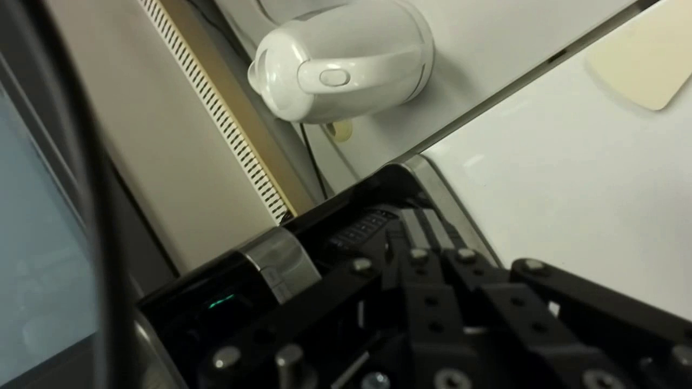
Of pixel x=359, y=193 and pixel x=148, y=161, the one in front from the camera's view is pixel x=359, y=193.
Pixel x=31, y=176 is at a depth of 62.6cm.
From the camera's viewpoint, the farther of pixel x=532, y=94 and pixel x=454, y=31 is pixel x=454, y=31.
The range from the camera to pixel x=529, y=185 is 47.3cm.
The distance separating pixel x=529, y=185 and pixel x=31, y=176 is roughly 73.1cm.
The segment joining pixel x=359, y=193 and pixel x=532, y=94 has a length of 22.8cm.
